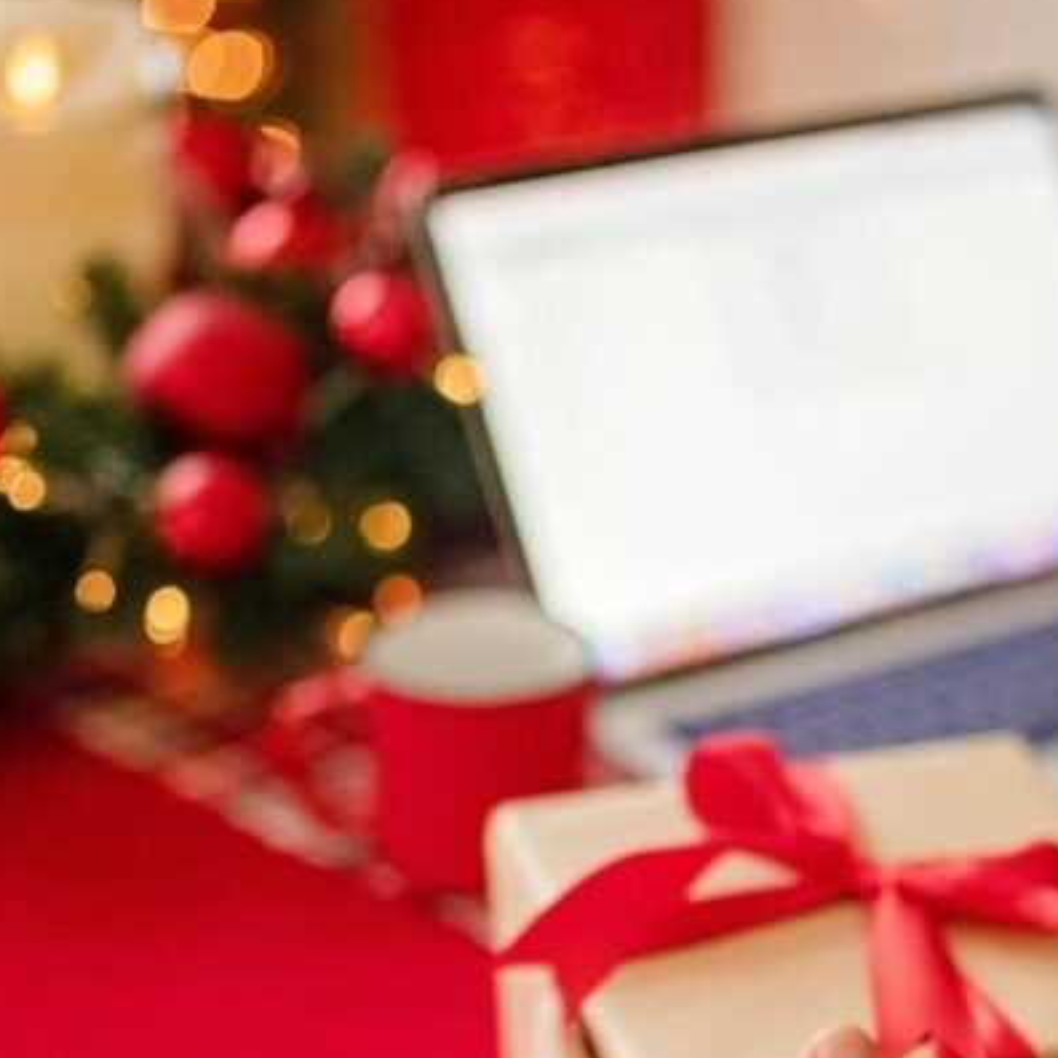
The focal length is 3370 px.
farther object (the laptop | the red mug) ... the laptop
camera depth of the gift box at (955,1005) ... 83 centimeters
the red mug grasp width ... 8 centimeters
